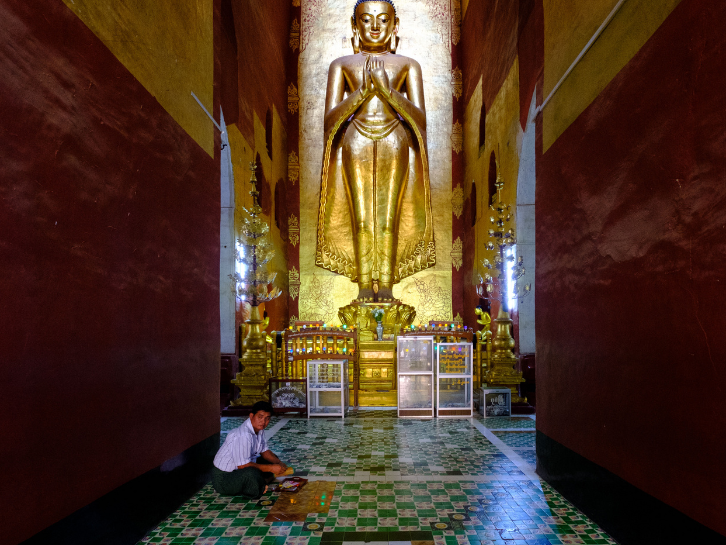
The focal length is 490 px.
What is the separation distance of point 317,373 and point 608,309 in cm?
409

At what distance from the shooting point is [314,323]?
9.78 m

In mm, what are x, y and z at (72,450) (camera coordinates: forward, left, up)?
(1953, 1154, -706)

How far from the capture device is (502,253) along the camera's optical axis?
23.0 ft

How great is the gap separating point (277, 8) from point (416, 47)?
3093mm

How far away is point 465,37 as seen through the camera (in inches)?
418

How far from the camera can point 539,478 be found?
11.3 ft

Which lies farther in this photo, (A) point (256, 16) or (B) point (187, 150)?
(A) point (256, 16)

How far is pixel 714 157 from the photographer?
1695 mm

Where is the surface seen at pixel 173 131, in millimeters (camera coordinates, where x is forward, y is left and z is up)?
(2976, 1142, 847)

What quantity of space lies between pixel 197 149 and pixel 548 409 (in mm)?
3000

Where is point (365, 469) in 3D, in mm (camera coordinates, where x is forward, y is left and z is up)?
(3662, -17, -1467)

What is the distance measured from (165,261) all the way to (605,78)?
2.59 meters

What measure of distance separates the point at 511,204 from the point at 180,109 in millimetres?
5233

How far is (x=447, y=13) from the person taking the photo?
11.0 meters

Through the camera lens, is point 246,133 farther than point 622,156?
Yes

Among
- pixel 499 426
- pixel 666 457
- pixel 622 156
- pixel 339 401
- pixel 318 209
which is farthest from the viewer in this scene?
pixel 318 209

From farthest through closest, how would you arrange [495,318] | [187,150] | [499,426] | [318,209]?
1. [318,209]
2. [495,318]
3. [499,426]
4. [187,150]

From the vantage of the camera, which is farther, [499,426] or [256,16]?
[256,16]

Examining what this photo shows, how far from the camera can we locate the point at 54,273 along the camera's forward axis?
1893 millimetres

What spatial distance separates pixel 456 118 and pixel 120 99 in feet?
30.6

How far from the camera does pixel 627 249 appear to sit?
2.31 m

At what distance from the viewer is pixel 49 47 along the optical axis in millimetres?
1876
